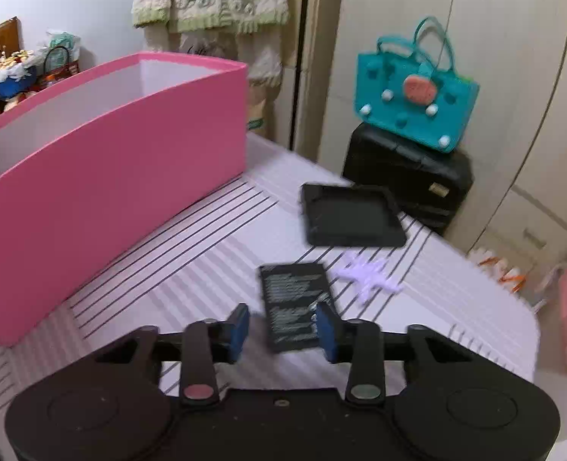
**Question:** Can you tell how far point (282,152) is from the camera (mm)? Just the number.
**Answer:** 322

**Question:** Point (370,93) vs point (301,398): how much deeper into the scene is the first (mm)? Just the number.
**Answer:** 622

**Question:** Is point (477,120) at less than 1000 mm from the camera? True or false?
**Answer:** true

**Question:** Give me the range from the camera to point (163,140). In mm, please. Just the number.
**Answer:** 183

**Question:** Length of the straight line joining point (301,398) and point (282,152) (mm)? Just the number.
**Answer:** 297

